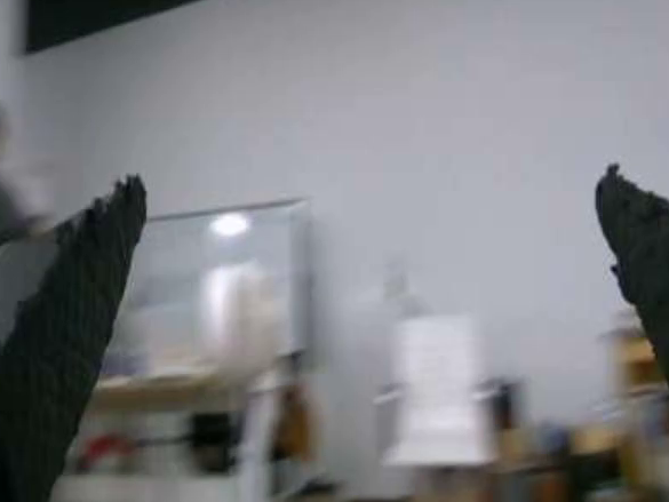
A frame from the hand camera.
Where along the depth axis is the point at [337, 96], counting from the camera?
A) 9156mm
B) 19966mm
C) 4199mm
C
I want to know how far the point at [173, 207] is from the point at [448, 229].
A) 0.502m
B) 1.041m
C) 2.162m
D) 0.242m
C
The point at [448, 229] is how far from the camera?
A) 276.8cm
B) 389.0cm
B
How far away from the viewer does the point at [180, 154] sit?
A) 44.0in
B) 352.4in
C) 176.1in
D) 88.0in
C
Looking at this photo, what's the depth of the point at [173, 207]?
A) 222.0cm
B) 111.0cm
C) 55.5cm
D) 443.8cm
D
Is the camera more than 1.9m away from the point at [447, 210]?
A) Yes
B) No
A
